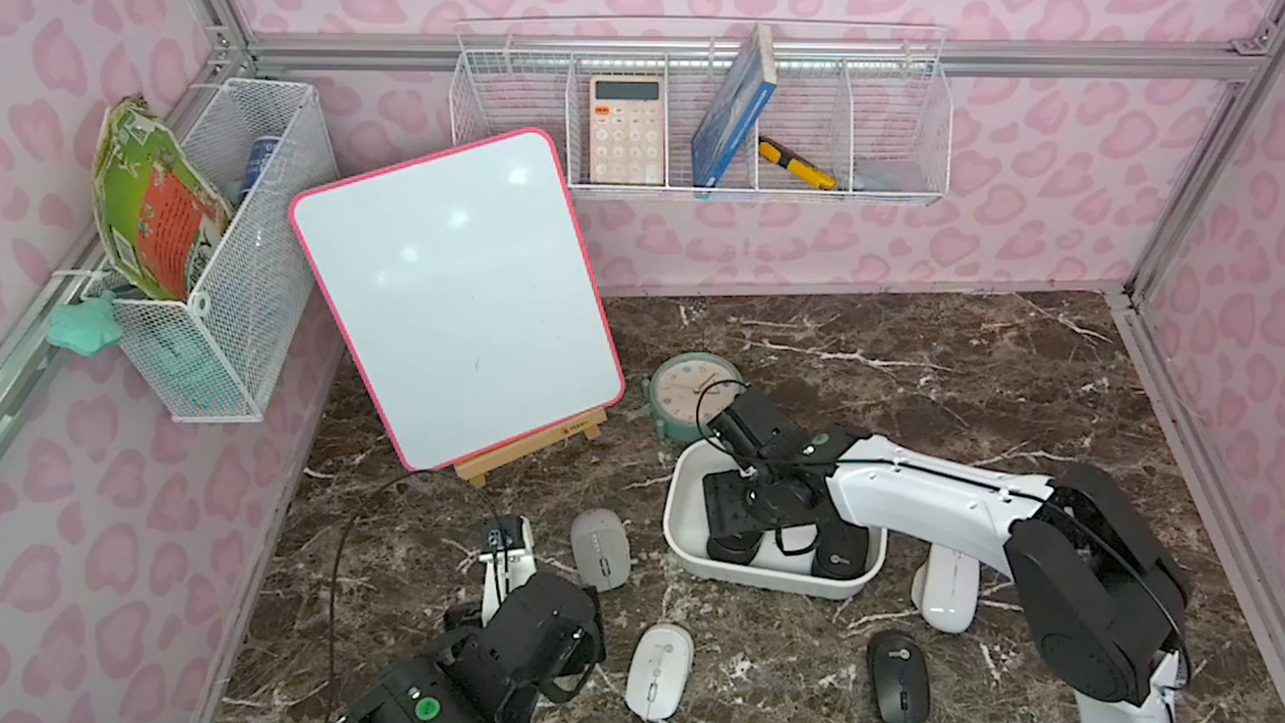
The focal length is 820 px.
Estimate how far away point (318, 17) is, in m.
0.951
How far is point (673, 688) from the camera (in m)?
0.853
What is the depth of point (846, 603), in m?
0.919
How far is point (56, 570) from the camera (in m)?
0.725
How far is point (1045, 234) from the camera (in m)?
1.206
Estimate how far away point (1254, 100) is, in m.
0.995
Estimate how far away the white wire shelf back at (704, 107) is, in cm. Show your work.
Endpoints: (704, 14), (704, 200)
Actual span ≈ 21.7 cm
Span in pixels = 200 - 14 = 186 px
Depth = focal length · actual span / span in pixels = 820 · 21.7 / 186 = 95.7 cm
